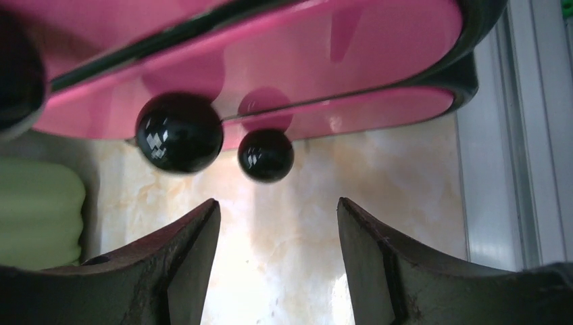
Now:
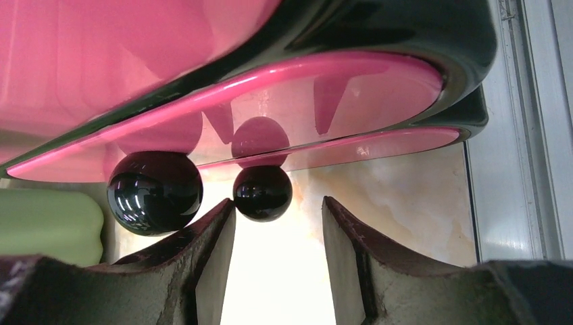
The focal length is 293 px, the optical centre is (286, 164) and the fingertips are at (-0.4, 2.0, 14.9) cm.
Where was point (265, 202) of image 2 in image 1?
[269, 164]
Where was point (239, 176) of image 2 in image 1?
[245, 138]
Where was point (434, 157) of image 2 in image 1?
[427, 131]
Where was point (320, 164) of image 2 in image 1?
[319, 134]
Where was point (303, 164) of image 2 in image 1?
[304, 131]
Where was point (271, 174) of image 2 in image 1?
[277, 136]
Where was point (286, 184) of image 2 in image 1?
[289, 148]
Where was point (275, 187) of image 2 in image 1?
[279, 149]
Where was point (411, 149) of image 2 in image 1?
[408, 118]
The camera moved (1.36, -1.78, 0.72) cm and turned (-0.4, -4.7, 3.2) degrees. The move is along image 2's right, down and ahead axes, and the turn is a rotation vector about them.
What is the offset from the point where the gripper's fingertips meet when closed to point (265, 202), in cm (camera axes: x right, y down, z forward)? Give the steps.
In image 1: (269, 164)
Lens distortion: small
Without the rotation = (269, 164) rotated by (0.4, 4.7, -3.2) degrees = (293, 162)
Disparity in y = 162 - 202 = -40 px
Pixels from centre = 162 - 164 = -2 px
Depth = (focal length × move down - pixels from centre × move ahead) / disparity = (293 × (-1.78) - (-2) × 0.72) / (-40) = (-521.54 - (-1.44)) / (-40) = -520.1 / (-40) = 13.0 cm
Right of the camera = (x - centre x) × depth / focal length = (265 - 286) × 13.0 / 293 = -0.9 cm
Down from the camera = (y - centre y) × depth / focal length = (202 - 164) × 13.0 / 293 = 1.7 cm
From the fingertips = (right, down, depth) - fingertips = (-0.9, 1.7, 13.0) - (-0.4, 2.0, 14.9) = (-0.5, -0.3, -1.9) cm
If I closed now, would that point be between the fingertips? maybe
